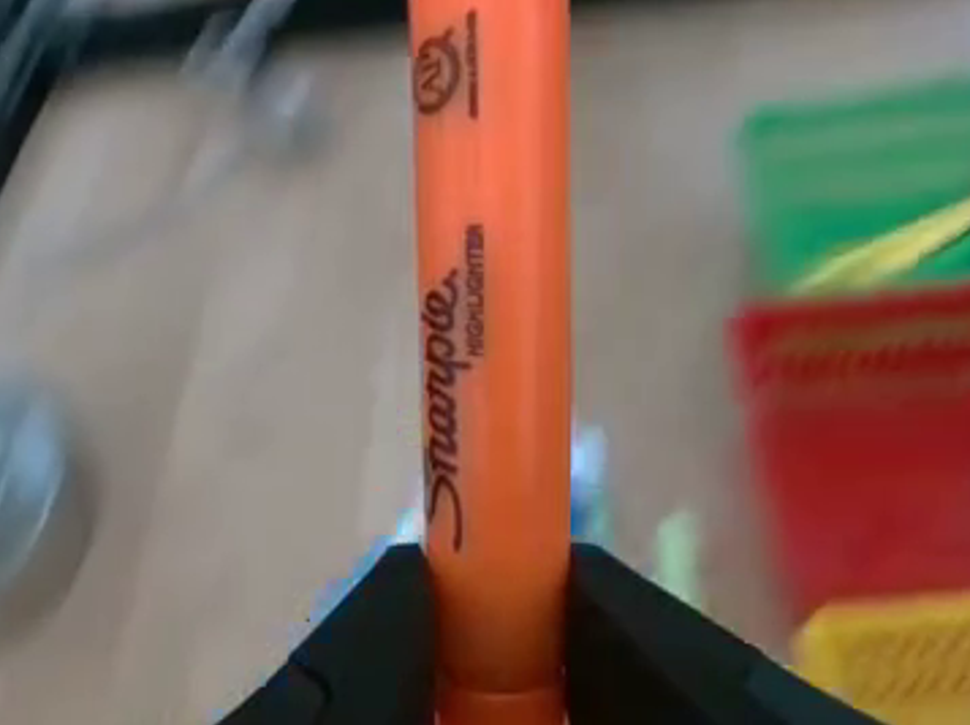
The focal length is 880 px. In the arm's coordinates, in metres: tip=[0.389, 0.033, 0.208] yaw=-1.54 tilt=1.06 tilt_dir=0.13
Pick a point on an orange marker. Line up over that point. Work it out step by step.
Orange marker: at (485, 308)
Spot straight below the gripper: (485, 577)
Gap right in the image ~ 0.003 m
Gap up in the image ~ 0.013 m
Image right, in the arm's axes = (cos(yaw), sin(yaw)) = (cos(-1.54), sin(-1.54)) = (0.031, -1.000)
Image up, in the arm's axes = (-sin(yaw), cos(yaw)) = (1.000, 0.031)
Move = gap right * image right + gap up * image up = 0.003 * (0.031, -1.000) + 0.013 * (1.000, 0.031) = (0.013, -0.003) m
Target = tip + move = (0.389, 0.033) + (0.013, -0.003) = (0.402, 0.030) m
Distance to move = sqrt(0.013**2 + (-0.003)**2) = 0.013 m
Lined up before moving (within 0.02 m)? 0.013 < 0.02, so yes
